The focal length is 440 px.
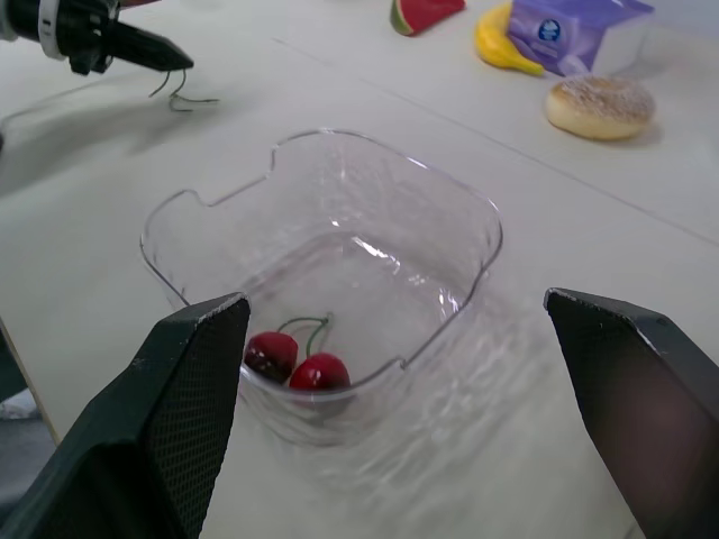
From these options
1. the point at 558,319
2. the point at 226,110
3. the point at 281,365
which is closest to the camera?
the point at 558,319

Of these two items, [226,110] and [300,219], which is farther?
[226,110]

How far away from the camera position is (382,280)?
0.934 feet

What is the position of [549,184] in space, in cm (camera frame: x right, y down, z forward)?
(15.1, -6.8, 35.2)

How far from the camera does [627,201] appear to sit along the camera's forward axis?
0.339 meters

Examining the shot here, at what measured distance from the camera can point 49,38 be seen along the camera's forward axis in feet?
1.180

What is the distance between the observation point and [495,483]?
20.2 cm

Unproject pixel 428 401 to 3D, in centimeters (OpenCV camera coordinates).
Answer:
(3.5, 6.8, 22.9)

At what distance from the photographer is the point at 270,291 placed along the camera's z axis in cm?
27.8

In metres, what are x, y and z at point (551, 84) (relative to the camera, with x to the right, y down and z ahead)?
(0.202, -0.196, 0.466)

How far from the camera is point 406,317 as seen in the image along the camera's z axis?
26.5 centimetres

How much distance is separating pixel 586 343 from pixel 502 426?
151mm

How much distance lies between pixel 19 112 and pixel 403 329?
17.51 inches

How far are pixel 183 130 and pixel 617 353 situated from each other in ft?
1.375

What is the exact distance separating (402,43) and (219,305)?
21.56 inches

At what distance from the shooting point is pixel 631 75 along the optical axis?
0.478 meters

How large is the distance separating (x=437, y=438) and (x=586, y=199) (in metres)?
0.230

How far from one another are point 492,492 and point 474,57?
479mm

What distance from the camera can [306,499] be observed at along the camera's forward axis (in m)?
0.198

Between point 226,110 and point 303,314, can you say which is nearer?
point 303,314

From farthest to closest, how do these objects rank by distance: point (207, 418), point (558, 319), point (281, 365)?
point (281, 365) > point (558, 319) > point (207, 418)

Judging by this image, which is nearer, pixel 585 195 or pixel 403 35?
pixel 585 195

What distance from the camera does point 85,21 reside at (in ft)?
1.192
